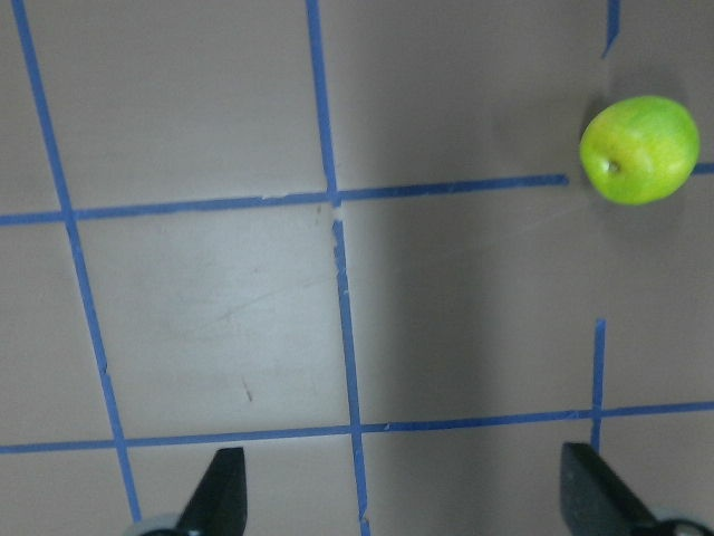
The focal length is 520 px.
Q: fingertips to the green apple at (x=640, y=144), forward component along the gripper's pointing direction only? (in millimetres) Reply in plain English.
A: About 235 millimetres.
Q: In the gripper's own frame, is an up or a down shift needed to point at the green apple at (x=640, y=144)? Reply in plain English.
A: Move the gripper up.
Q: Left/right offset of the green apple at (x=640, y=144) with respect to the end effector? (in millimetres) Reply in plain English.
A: Close to 191 millimetres to the right.
